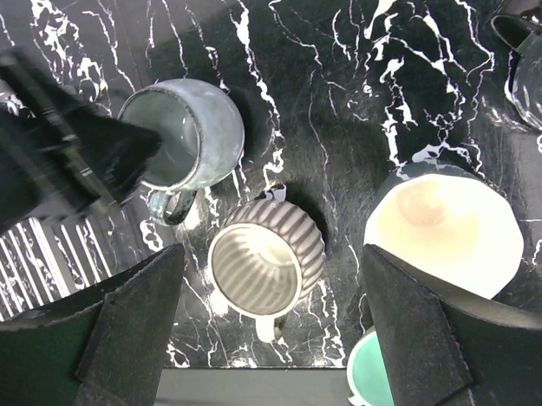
[request] Depth reading at the ribbed grey-beige cup seen at (264, 264)? A rough figure will do.
[reply] 351 mm.
[request] Guess how far the dark handled cup seen at (524, 56) is from the lens. A rough figure will do.
[reply] 234 mm.
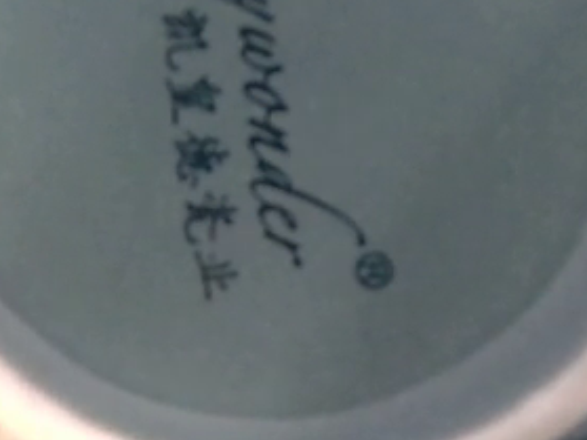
[request] Depth reading at the grey-teal cup seen at (255, 167)? A rough figure will do.
[reply] 68 mm.
[request] Guess how far the spot at (371, 350) is from the lens. A rough figure will do.
[reply] 68 mm.
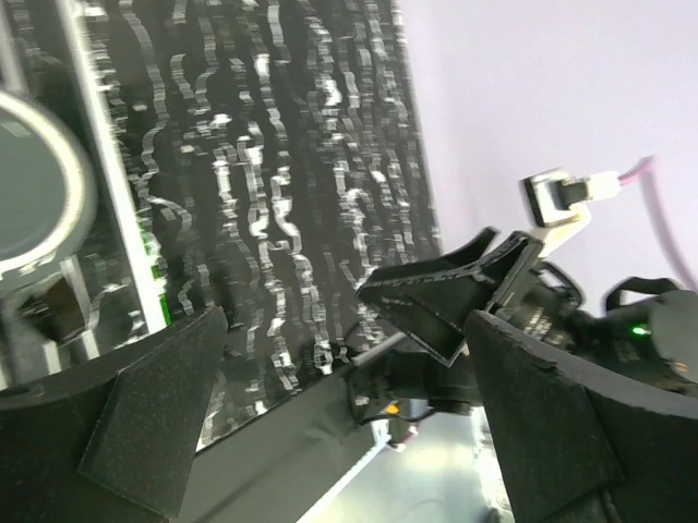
[request] Depth reading at the spot at (260, 392)? A rough figure will do.
[reply] 414 mm.
[request] Guess how far the grey-teal cup seen at (22, 196) is from the lens. A rough figure will do.
[reply] 160 mm.
